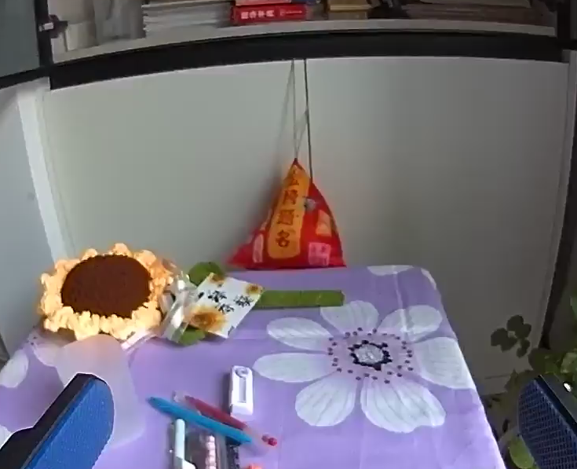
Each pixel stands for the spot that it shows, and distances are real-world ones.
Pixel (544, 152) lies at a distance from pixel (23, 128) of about 1.034 m.
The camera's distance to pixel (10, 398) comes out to 0.504 m.
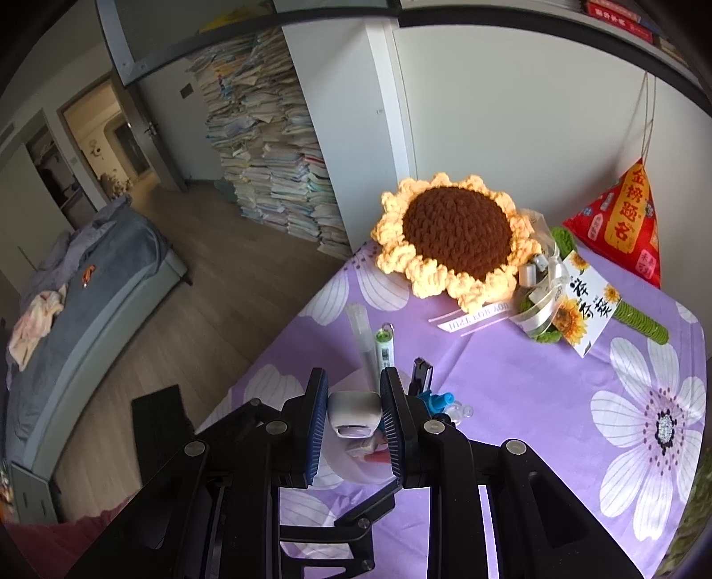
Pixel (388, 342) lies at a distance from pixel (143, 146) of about 3.686 m.
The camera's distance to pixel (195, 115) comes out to 1.531 m.
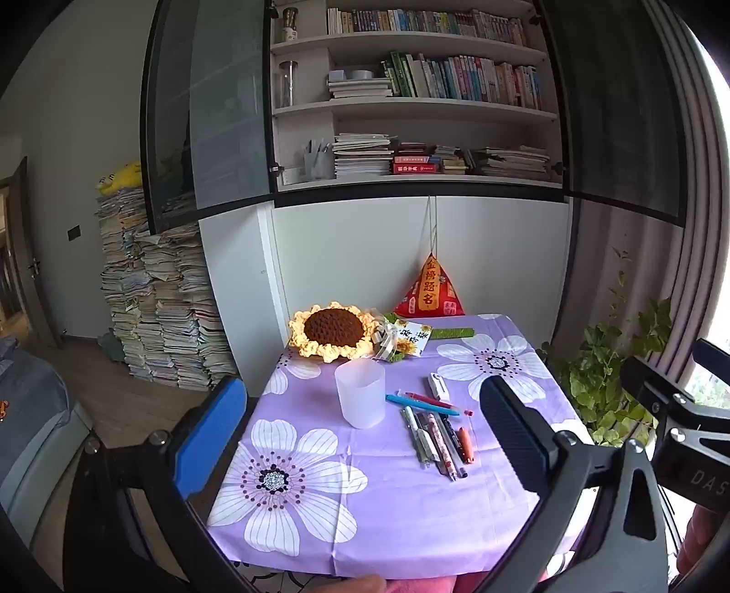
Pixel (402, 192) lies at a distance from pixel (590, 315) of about 0.821 m.
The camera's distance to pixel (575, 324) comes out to 0.889 m.
